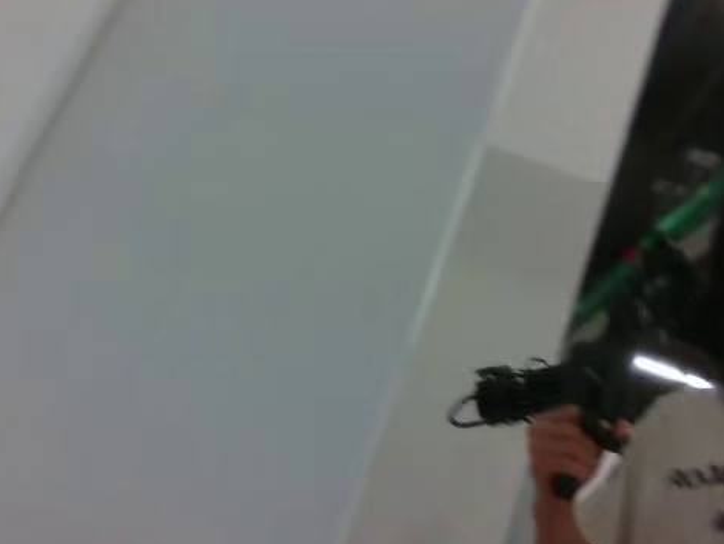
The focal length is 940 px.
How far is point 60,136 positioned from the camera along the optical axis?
847mm

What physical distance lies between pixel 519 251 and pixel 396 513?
0.554 m

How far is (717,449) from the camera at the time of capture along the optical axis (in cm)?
104.8

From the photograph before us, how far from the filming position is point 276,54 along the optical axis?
911mm

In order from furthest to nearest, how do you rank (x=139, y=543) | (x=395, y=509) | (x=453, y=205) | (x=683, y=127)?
(x=683, y=127), (x=395, y=509), (x=453, y=205), (x=139, y=543)

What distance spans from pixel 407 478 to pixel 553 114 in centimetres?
79.6

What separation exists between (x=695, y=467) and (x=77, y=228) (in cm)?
70.0

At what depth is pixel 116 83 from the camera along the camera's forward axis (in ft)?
2.865

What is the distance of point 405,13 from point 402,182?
188 millimetres

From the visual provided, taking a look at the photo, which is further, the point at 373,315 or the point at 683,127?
the point at 683,127

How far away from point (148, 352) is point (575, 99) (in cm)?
139.1

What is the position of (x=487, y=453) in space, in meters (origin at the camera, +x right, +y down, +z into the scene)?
(0.230, 0.336, 1.759)

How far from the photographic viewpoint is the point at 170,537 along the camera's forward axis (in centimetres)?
75.8

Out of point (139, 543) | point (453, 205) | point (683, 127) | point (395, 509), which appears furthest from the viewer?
point (683, 127)

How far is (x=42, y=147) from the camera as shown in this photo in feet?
2.760

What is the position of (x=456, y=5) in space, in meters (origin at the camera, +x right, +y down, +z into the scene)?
(0.096, -0.273, 0.966)

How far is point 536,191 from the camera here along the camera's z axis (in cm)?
189.2

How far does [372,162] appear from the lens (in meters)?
0.892

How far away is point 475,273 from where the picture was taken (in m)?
1.827

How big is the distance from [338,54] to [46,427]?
0.445 metres

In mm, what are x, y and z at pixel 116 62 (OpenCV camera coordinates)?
(-233, -199, 879)

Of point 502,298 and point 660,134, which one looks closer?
point 502,298
